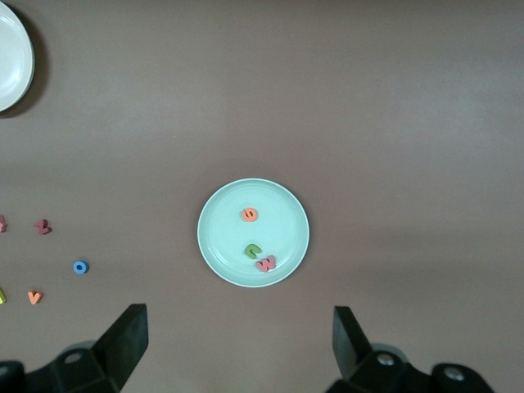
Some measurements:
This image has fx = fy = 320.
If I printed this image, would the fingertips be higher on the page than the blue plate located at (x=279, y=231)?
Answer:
No.
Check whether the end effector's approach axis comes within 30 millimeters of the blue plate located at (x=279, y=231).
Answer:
No
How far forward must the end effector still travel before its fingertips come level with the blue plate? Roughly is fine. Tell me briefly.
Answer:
412 millimeters in the pointing direction.
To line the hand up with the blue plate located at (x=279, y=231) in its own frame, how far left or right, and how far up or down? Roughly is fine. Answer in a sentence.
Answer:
Go 43 millimeters right and 49 millimeters down.
